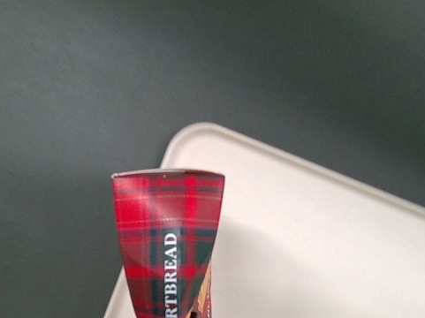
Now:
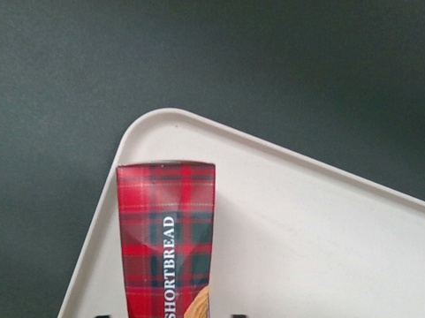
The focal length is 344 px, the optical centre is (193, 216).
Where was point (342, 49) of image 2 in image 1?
[345, 77]
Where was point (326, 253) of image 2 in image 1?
[324, 241]
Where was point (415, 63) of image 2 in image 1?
[404, 89]
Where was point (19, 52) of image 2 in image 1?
[88, 75]
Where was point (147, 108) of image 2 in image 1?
[188, 122]
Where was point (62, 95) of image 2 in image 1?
[121, 110]
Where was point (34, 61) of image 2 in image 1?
[99, 82]
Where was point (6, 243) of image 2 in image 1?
[76, 225]
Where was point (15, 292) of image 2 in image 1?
[82, 263]
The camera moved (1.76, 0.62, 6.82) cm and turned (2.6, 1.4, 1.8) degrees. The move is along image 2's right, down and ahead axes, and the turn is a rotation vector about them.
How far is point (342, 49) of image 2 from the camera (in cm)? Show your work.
In image 1: (345, 77)
Lens distortion: small
With the camera's turn undone = (345, 77) rotated by (-2.6, -1.4, -1.8) degrees = (328, 92)
Disparity in y = 92 − 49 = 43 px
Pixels from centre = 92 − 216 = -124 px
Depth = (focal length × move down − pixels from centre × move ahead) ÷ disparity = (344 × 0.62 − (-124) × 6.82) ÷ 43 = (213.28 − (-845.68)) ÷ 43 = 1058.96 ÷ 43 = 24.6 cm
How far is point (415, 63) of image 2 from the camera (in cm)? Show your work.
In image 1: (404, 89)
Lens distortion: small
With the camera's turn undone = (404, 89) rotated by (-2.6, -1.4, -1.8) degrees = (386, 102)
Disparity in y = 102 − 63 = 39 px
Pixels from centre = 102 − 216 = -114 px
Depth = (focal length × move down − pixels from centre × move ahead) ÷ disparity = (344 × 0.62 − (-114) × 6.82) ÷ 39 = (213.28 − (-777.48)) ÷ 39 = 990.76 ÷ 39 = 25.4 cm
